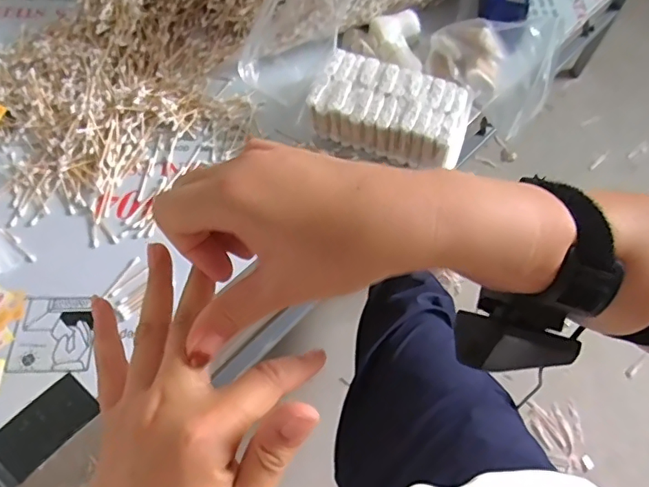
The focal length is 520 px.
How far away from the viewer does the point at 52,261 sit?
67.2 centimetres

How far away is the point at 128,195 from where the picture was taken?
2.368 feet

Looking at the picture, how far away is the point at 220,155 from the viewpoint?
75.7cm

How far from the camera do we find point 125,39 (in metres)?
0.818

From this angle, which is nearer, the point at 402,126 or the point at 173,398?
the point at 173,398

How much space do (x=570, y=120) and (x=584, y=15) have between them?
502 mm

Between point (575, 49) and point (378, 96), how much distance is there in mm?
955

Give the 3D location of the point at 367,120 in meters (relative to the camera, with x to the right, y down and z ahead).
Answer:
(0.058, -0.167, 0.703)

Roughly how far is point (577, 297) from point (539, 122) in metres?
1.346

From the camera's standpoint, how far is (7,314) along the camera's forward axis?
63.9 cm

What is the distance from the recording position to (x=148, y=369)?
0.247m

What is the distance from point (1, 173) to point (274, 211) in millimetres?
661

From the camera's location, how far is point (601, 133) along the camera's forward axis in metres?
1.387

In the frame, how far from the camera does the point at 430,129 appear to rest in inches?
27.23

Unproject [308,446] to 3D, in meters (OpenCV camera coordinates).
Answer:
(-0.030, 0.388, 1.014)

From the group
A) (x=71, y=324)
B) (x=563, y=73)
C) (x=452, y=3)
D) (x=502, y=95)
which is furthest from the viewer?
(x=563, y=73)

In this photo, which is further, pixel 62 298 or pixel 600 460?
pixel 600 460

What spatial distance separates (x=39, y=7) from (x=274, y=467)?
0.963 meters

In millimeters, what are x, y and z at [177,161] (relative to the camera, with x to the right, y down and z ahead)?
(-210, -118, 749)

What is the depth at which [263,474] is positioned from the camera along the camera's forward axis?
0.722 ft

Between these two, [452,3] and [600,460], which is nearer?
[452,3]

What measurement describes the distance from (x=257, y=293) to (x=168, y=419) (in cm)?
6.4

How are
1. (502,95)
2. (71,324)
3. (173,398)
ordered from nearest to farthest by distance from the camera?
(173,398) < (71,324) < (502,95)
